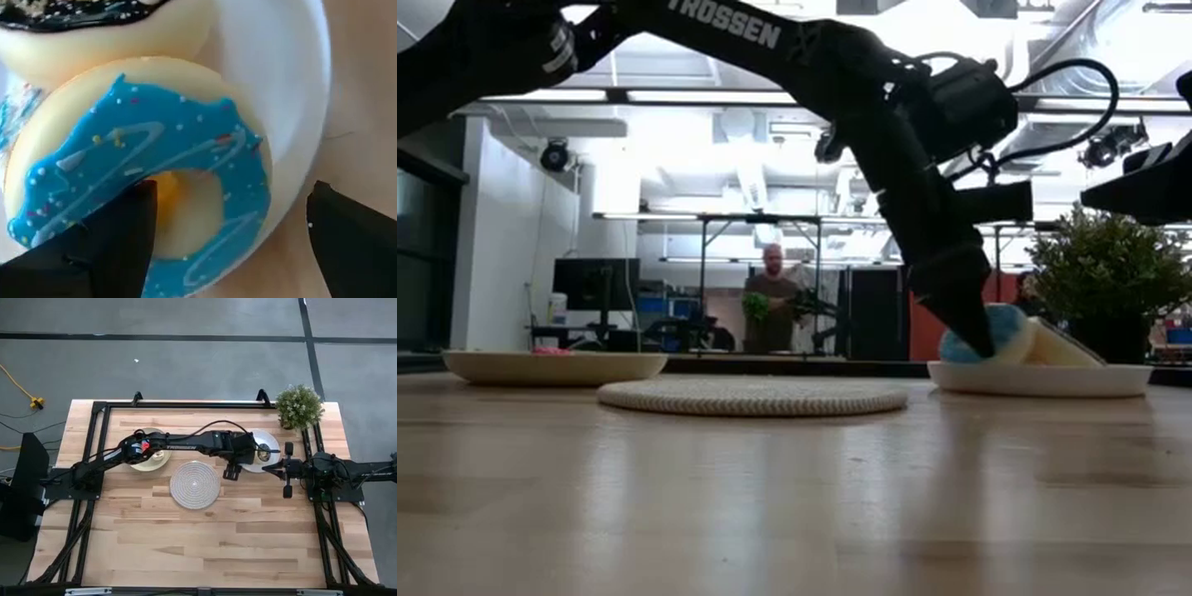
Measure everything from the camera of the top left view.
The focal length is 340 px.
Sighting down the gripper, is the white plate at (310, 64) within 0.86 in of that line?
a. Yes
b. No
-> b
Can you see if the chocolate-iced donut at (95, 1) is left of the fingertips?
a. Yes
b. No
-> a
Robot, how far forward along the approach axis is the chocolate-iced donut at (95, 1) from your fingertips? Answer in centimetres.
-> 1.1 cm
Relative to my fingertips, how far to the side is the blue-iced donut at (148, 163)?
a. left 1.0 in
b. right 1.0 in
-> a
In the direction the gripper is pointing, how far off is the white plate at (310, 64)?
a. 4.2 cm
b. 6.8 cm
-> a
